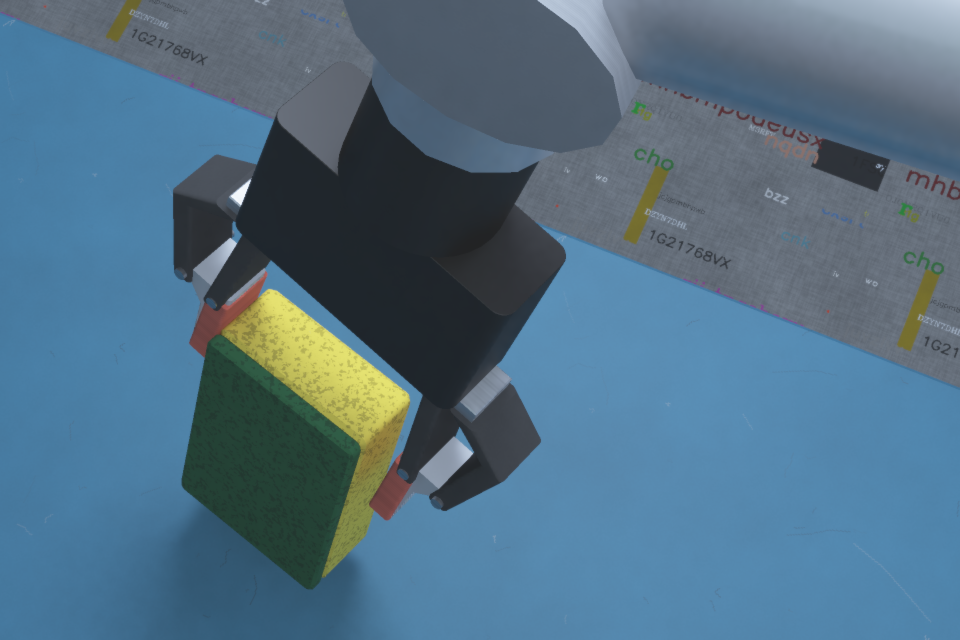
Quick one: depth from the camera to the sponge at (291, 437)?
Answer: ~31.0 inches
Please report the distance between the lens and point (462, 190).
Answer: ~25.0 inches
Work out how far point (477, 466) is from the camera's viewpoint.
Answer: ~29.0 inches
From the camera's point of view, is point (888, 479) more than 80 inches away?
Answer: no
